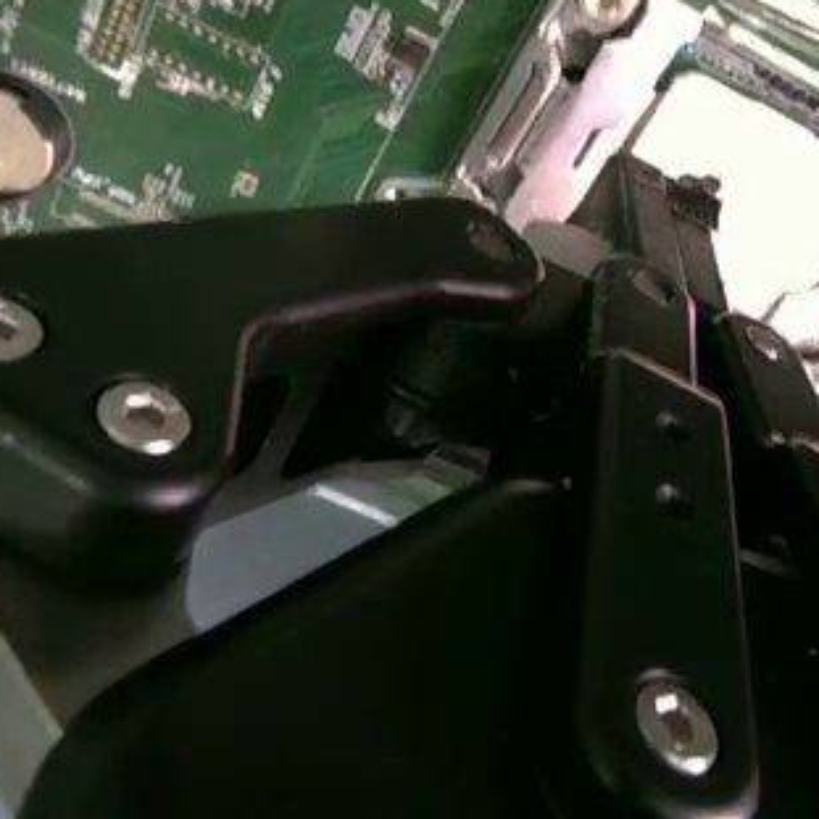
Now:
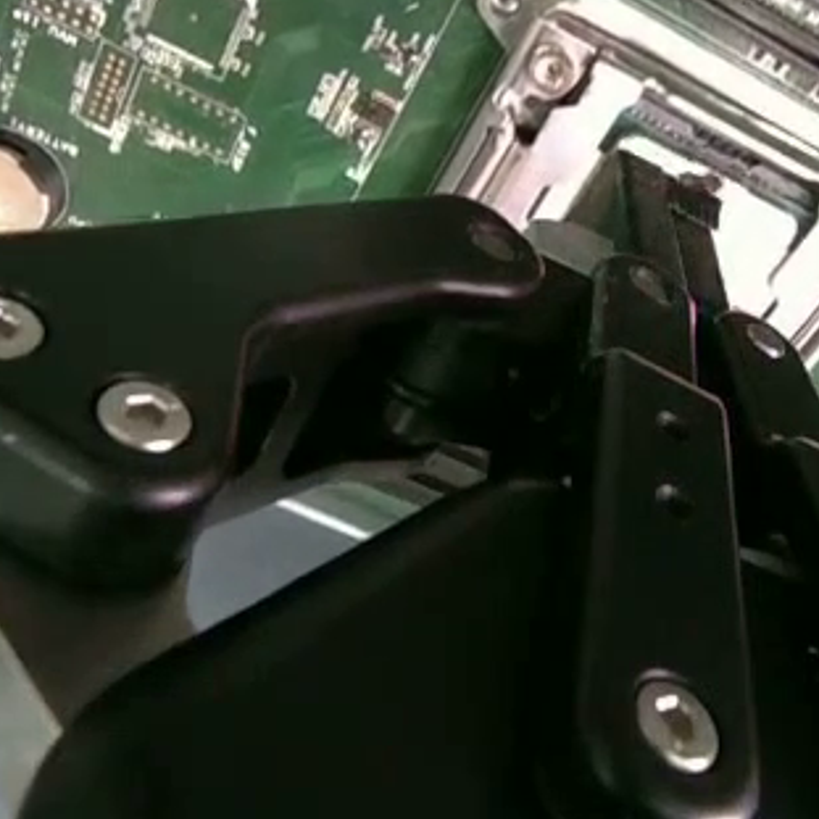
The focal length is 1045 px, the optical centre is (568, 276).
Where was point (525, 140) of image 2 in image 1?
[573, 79]
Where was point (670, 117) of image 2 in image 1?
[729, 55]
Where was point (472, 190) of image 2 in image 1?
[515, 137]
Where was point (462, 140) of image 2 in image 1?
[503, 80]
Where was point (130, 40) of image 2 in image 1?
out of view
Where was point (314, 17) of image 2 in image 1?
out of view
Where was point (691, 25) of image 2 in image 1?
out of view
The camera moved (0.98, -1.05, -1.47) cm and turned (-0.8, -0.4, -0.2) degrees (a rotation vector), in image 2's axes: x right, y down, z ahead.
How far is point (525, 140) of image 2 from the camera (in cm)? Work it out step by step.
In image 1: (573, 79)
Lens distortion: small
Corrected for the turn = (573, 79) rotated by (0.8, 0.4, 0.2) degrees = (581, 64)
Parallax in y = 64 - 140 = -76 px
Pixels from centre = 64 - 276 = -212 px
Depth = (focal length × move down - pixels from centre × move ahead) / parallax = (1045 × (-1.05) - (-212) × (-1.47)) / (-76) = (-1097.25 - 311.64) / (-76) = -1408.89 / (-76) = 18.5 cm
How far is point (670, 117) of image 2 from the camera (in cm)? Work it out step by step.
In image 1: (729, 55)
Lens distortion: small
Corrected for the turn = (729, 55) rotated by (0.8, 0.4, 0.2) degrees = (738, 40)
Parallax in y = 40 - 117 = -77 px
Pixels from centre = 40 - 276 = -236 px
Depth = (focal length × move down - pixels from centre × move ahead) / parallax = (1045 × (-1.05) - (-236) × (-1.47)) / (-77) = (-1097.25 - 346.92) / (-77) = -1444.17 / (-77) = 18.8 cm
